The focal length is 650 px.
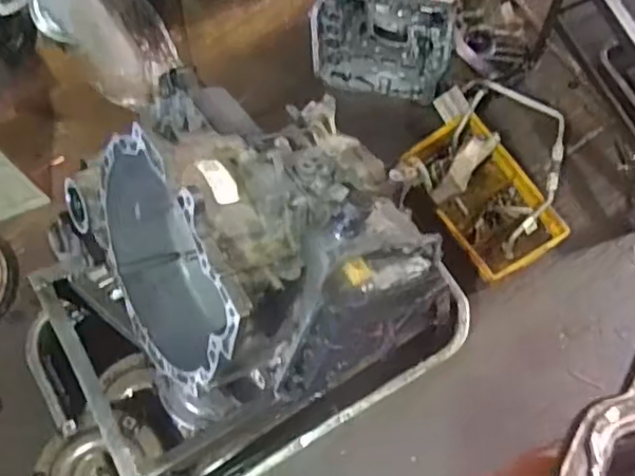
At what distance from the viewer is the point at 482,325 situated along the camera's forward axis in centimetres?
136.3

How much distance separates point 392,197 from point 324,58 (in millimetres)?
800

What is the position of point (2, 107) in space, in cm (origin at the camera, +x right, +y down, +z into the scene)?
(-83.3, -34.4, 181.8)

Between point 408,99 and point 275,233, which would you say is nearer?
point 275,233

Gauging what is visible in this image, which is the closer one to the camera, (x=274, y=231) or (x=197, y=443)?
(x=274, y=231)

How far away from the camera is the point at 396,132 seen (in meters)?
1.646

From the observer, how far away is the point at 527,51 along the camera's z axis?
5.194 feet

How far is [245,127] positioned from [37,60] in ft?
3.666

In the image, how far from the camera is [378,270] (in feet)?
2.680

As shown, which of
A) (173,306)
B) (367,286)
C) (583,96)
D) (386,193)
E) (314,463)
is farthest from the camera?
(583,96)

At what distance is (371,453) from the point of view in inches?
52.41

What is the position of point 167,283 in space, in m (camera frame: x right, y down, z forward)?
(-0.232, 0.072, 1.028)

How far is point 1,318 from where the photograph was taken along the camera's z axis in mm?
1570

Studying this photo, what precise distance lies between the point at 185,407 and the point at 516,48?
3.679 feet

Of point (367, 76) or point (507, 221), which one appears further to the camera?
point (367, 76)

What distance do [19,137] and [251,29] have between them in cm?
67.8

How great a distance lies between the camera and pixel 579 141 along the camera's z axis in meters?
1.499

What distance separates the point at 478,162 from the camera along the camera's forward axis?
1.386m

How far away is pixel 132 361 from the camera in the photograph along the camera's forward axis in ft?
4.414

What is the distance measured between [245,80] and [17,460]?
104.4 cm

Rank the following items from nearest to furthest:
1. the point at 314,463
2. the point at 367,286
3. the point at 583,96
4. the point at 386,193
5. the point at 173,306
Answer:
1. the point at 367,286
2. the point at 386,193
3. the point at 173,306
4. the point at 314,463
5. the point at 583,96

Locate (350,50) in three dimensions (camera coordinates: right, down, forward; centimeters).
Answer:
(8.3, -45.2, 161.1)

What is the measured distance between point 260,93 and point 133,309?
82.0 cm
